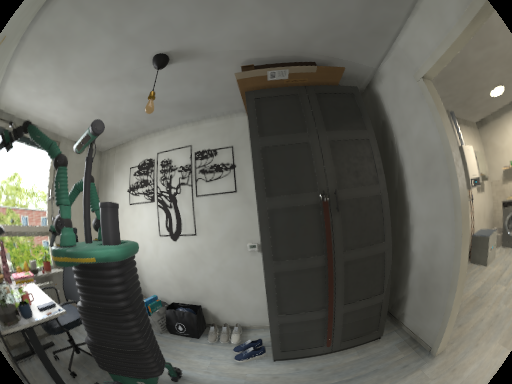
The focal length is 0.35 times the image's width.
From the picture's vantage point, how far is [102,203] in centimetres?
70.7

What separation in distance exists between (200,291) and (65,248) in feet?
5.197

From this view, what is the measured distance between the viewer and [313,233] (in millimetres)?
1165

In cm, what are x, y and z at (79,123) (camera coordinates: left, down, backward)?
(208.5, -80.9, -130.1)

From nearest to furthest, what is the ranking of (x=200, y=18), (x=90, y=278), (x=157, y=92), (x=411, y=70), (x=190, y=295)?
(x=90, y=278)
(x=200, y=18)
(x=411, y=70)
(x=157, y=92)
(x=190, y=295)

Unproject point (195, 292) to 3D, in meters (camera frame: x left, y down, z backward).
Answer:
(0.690, 1.145, -1.771)

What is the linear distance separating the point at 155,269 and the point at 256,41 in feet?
8.273

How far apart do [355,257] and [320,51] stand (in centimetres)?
159.2

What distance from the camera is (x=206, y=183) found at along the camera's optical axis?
189.8 centimetres

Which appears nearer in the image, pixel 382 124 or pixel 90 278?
pixel 90 278

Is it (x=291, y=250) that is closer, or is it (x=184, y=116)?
(x=291, y=250)

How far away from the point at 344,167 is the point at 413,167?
63.5 cm

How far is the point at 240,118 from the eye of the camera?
76.73 inches

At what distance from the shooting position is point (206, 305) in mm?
1741

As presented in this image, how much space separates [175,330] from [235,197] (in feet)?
5.472

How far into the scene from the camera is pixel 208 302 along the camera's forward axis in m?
1.743

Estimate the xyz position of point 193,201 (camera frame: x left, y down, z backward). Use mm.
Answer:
(677, 103, -1884)

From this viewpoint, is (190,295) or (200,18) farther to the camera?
(190,295)

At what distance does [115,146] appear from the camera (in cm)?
213.1

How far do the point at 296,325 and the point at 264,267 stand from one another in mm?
558

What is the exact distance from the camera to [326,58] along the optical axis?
1.141 meters

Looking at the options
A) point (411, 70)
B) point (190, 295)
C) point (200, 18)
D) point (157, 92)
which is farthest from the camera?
point (190, 295)

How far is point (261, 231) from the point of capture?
1.196 meters
